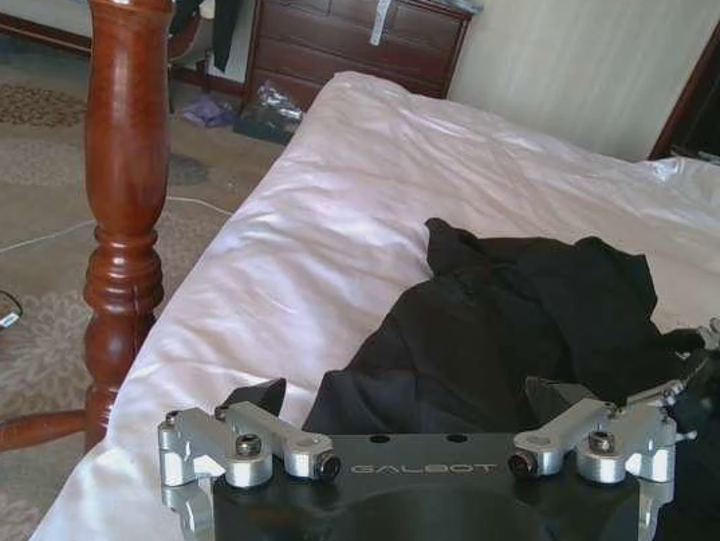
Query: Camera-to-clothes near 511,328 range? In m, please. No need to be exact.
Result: 0.5
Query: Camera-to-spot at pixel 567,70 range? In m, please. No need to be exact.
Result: 3.4
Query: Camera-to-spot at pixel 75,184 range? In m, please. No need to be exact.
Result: 1.9
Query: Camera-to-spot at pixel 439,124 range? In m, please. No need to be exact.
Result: 1.4
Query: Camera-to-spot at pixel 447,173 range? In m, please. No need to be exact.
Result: 1.0
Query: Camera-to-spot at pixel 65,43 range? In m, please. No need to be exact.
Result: 2.8
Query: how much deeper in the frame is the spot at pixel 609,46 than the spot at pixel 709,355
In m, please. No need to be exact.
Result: 2.9
